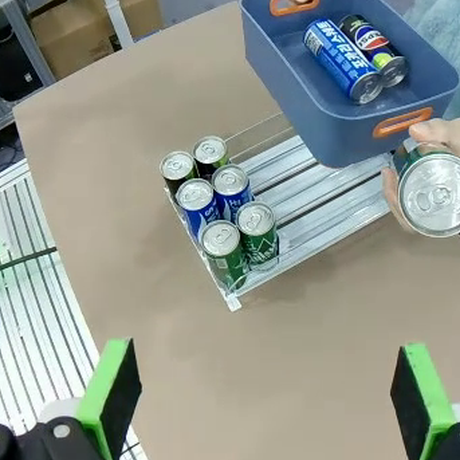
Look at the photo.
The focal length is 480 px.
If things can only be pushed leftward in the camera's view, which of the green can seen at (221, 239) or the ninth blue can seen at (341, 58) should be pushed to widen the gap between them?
The green can.
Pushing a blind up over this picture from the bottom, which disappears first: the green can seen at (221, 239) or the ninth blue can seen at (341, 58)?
The green can.
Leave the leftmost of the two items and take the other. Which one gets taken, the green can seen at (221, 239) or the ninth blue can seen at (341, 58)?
The ninth blue can.
